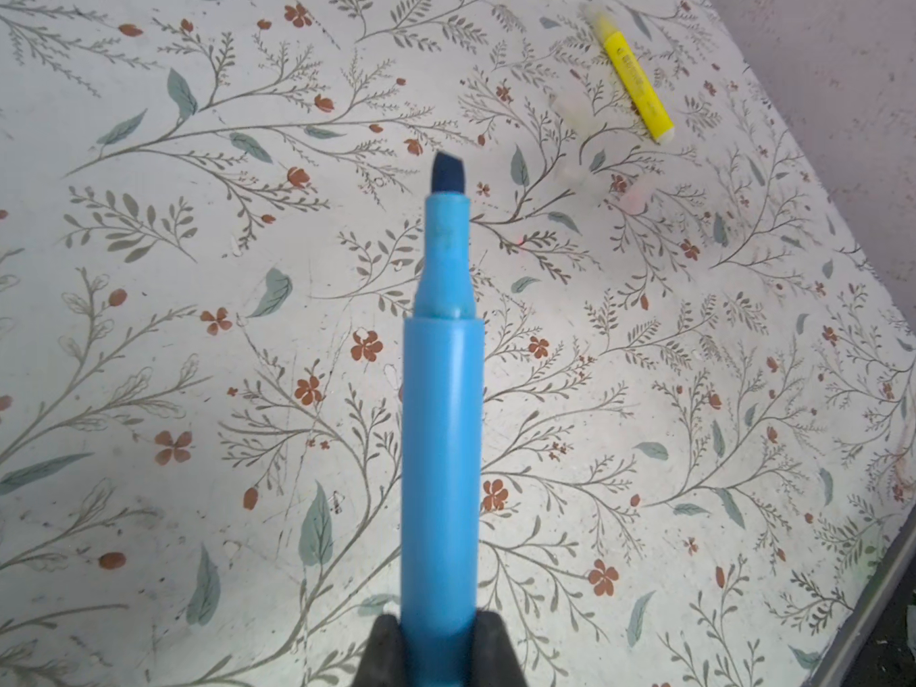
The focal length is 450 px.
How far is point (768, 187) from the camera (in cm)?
43.5
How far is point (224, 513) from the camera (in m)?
0.18
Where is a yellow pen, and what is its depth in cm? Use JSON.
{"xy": [635, 80], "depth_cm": 38.1}
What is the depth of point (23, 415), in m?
0.17
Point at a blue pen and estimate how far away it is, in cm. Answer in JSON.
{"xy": [441, 330], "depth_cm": 7.8}
